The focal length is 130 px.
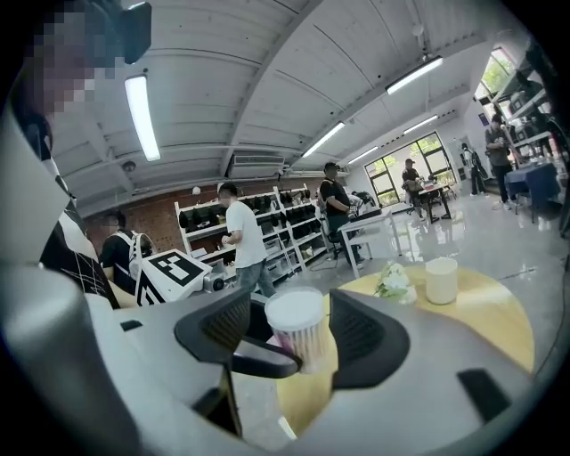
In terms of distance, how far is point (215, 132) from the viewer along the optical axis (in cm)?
181.9

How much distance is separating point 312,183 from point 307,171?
19.89 inches

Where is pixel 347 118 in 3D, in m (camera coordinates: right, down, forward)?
(1.169, -2.159, 2.190)

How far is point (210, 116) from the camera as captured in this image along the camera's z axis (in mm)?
1477

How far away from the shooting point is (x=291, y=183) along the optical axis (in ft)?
13.315

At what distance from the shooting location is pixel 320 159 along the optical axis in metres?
4.219

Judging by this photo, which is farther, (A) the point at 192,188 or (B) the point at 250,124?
(A) the point at 192,188

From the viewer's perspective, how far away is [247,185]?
10.653ft

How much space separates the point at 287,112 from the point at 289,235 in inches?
95.36

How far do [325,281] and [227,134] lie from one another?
301.1 centimetres

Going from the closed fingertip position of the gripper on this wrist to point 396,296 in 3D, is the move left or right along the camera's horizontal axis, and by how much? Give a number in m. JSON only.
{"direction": "right", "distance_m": 0.262}

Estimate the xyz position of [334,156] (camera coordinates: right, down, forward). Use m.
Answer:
(1.542, -2.372, 4.280)

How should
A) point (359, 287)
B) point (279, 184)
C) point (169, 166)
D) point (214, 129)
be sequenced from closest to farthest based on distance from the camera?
point (359, 287), point (214, 129), point (169, 166), point (279, 184)

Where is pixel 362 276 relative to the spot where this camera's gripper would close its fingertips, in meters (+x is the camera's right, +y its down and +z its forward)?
(1.019, 0.682, 1.592)

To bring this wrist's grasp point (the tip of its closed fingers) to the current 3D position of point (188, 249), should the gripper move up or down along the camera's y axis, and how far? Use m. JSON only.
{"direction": "down", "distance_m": 0.343}

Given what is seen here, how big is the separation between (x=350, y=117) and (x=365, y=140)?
1.937m

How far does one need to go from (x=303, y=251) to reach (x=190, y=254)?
2.280 meters

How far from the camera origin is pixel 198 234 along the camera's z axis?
2.115 m

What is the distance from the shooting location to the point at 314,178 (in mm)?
4698

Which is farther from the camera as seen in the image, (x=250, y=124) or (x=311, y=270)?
(x=311, y=270)

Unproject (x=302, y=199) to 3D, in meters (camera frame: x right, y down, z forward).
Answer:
(0.323, -0.641, 3.482)

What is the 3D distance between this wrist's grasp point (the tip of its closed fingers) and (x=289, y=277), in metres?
2.706

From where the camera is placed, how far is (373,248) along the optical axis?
8.017 ft

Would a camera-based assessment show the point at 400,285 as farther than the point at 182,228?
No

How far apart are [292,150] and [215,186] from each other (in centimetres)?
202.2

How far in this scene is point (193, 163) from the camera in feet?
7.532

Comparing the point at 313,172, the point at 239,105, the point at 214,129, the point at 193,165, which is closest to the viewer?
the point at 239,105
